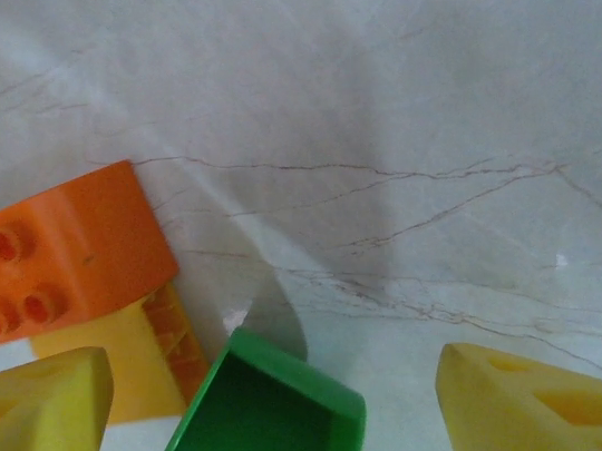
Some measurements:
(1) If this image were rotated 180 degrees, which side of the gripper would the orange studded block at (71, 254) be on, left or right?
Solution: Right.
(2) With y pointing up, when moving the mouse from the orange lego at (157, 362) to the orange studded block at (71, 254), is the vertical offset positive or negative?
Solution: Positive.
